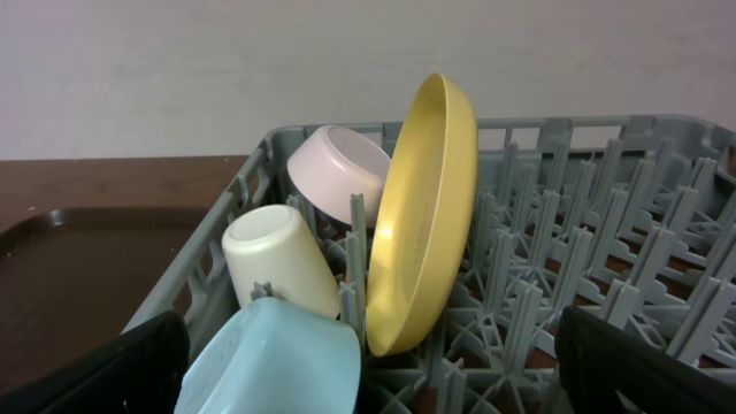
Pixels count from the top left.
the dark brown rectangular serving tray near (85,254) sideways correction (inches):
left by 12
tool tip to the yellow plate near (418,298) along axis (inches):
3
the yellow plate sideways distance from gripper (inches):
right by 1
fingers to the dark brown rectangular serving tray forward along the gripper's pointing direction (inches):
11
